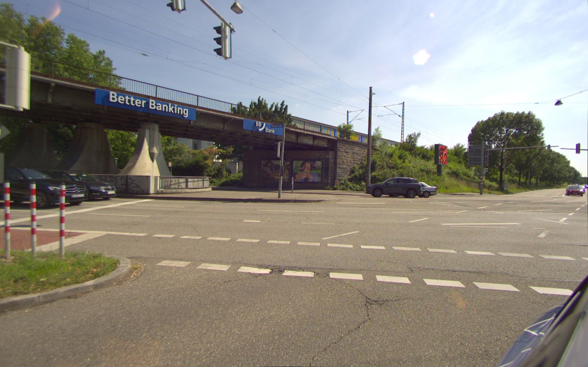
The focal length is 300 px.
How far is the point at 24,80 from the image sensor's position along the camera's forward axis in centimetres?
445

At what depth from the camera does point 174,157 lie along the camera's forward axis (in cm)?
4241

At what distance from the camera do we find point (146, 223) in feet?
29.4

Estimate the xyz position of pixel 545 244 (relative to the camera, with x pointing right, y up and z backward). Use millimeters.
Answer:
(5780, -1413, -6883)

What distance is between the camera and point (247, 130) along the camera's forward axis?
2853 centimetres

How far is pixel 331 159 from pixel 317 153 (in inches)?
77.9

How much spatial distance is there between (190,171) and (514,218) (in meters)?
37.2

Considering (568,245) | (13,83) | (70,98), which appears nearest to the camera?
(13,83)

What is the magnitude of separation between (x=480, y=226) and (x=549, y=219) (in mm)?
4170

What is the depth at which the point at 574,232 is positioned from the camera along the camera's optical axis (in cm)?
855

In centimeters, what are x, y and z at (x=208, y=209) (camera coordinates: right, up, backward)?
(-350, -120, -1308)

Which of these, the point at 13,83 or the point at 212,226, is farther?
the point at 212,226

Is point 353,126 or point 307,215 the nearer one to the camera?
point 307,215

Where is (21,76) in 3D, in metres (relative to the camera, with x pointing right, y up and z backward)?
(-3.90, 1.45, -4.42)

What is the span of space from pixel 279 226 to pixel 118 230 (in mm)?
4226

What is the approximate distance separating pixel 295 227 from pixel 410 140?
47.2m

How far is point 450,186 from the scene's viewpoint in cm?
3951

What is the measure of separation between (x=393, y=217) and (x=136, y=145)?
696 inches

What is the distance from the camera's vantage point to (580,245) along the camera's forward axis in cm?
688

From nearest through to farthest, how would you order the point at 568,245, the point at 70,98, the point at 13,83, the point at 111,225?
the point at 13,83
the point at 568,245
the point at 111,225
the point at 70,98

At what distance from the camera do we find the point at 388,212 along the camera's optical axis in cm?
1274

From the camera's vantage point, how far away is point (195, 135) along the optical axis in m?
33.1
